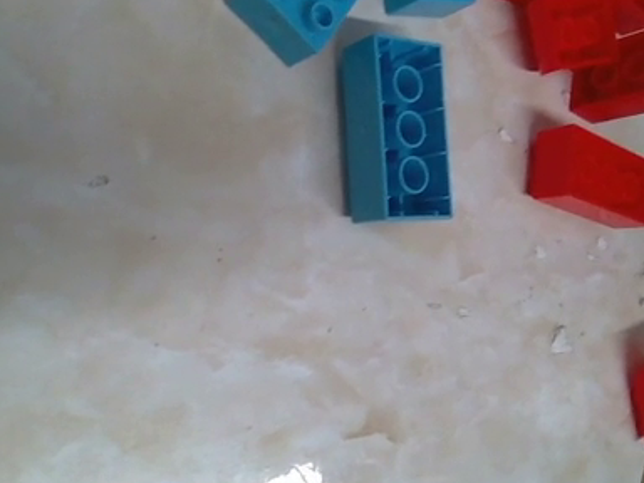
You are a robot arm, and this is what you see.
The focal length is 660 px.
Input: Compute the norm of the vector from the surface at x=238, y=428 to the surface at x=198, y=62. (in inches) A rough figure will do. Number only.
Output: 5
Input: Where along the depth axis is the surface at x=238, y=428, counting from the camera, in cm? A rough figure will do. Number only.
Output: 21
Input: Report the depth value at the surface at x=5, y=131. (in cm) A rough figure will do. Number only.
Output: 18
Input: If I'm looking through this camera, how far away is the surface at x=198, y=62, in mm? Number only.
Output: 210
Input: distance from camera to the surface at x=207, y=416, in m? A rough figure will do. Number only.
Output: 0.21
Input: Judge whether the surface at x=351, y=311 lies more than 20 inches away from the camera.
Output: No
